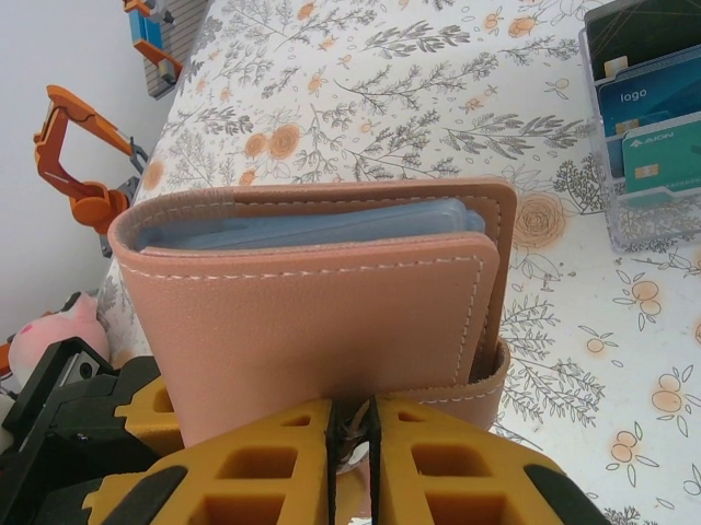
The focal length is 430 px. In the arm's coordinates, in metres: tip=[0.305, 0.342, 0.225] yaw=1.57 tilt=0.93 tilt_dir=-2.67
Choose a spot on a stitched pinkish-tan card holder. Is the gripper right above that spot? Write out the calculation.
Stitched pinkish-tan card holder: pixel (318, 328)
Going straight down, the gripper lands at: (534, 412)
Offset right in the picture ≈ 0.007 m (as if seen from straight overhead; perspective puts the point's pixel left of the landing spot)
Offset up in the picture ≈ 0.016 m
Picture right, in the arm's axes = (cos(yaw), sin(yaw)) = (cos(1.57), sin(1.57)) = (0.001, 1.000)
Picture up, in the arm's axes = (-sin(yaw), cos(yaw)) = (-1.000, 0.001)
Move = offset right * picture right + offset up * picture up = 0.007 * (0.001, 1.000) + 0.016 * (-1.000, 0.001) = (-0.016, 0.007) m
New position = tip + move = (0.305, 0.342) + (-0.016, 0.007) = (0.289, 0.349) m
Distance to move = sqrt((-0.016)^2 + 0.007^2) = 0.017 m
Lined up (within 0.02 m)? 0.017 < 0.02, so yes
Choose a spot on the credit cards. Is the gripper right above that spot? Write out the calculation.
Credit cards: pixel (312, 228)
Going straight down, the gripper lands at: (534, 412)
Offset right in the picture ≈ 0.007 m (as if seen from straight overhead; perspective puts the point's pixel left of the landing spot)
Offset up in the picture ≈ 0.034 m
Picture right, in the arm's axes = (cos(yaw), sin(yaw)) = (cos(1.57), sin(1.57)) = (0.001, 1.000)
Picture up, in the arm's axes = (-sin(yaw), cos(yaw)) = (-1.000, 0.001)
Move = offset right * picture right + offset up * picture up = 0.007 * (0.001, 1.000) + 0.034 * (-1.000, 0.001) = (-0.034, 0.007) m
New position = tip + move = (0.305, 0.342) + (-0.034, 0.007) = (0.271, 0.349) m
Distance to move = sqrt((-0.034)^2 + 0.007^2) = 0.035 m
Lined up (within 0.02 m)? 0.035 >= 0.02, so no
